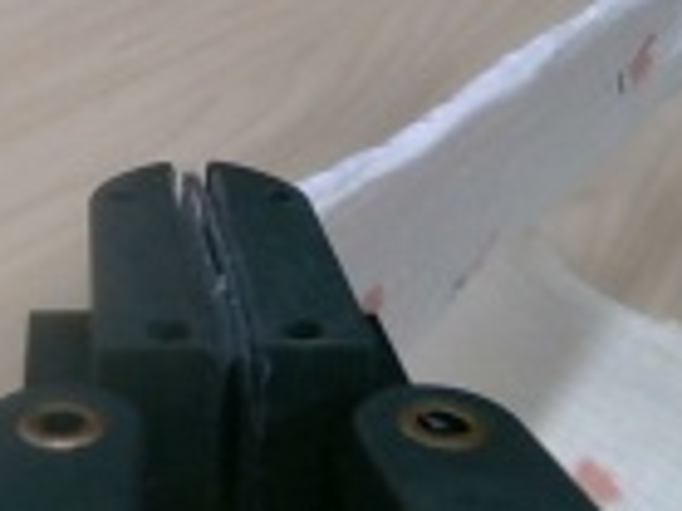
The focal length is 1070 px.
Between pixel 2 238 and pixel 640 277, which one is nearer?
pixel 2 238

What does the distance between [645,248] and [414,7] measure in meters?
0.183

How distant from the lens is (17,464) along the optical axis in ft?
0.216

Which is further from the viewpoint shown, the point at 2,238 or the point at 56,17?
the point at 56,17

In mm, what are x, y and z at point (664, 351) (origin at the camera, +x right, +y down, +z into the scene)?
(106, 32, 401)

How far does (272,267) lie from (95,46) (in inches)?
14.72

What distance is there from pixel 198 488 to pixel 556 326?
1.061 feet

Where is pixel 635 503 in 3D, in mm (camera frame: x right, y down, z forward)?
(81, 71, 340)

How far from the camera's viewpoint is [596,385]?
37.5 cm

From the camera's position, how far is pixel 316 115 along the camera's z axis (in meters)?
0.451

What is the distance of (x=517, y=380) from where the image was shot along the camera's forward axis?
14.37 inches

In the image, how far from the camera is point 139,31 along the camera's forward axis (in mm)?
458

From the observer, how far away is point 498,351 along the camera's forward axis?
37.3 centimetres

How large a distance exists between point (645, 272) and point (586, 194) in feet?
0.150

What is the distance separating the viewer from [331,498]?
8.0 centimetres

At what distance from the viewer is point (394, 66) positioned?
0.504 meters

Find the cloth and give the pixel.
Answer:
(517,125)
